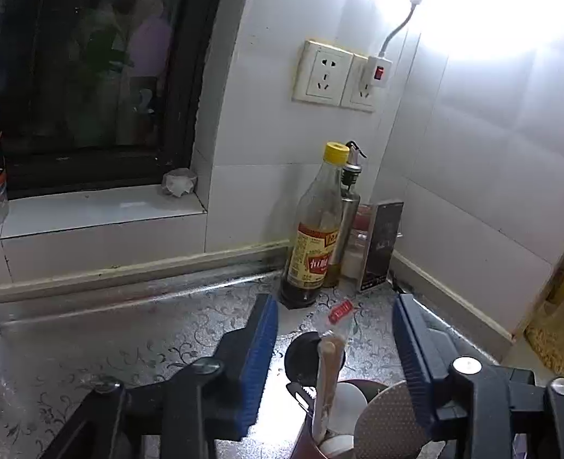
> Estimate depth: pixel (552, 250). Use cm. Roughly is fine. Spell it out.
Thirty-six centimetres
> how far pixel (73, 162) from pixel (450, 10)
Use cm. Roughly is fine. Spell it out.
Sixty-four centimetres
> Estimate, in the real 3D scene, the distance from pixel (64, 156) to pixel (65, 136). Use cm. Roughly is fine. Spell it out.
Three centimetres
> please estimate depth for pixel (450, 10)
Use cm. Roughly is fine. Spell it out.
Forty-two centimetres
